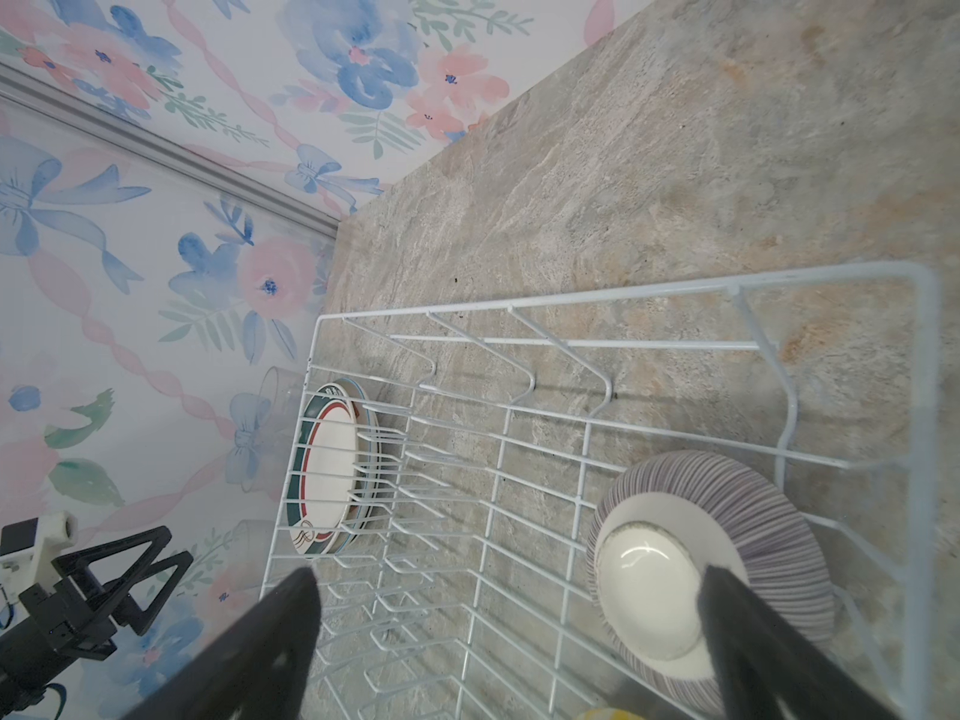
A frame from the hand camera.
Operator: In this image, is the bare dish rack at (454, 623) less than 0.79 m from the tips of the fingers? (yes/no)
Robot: yes
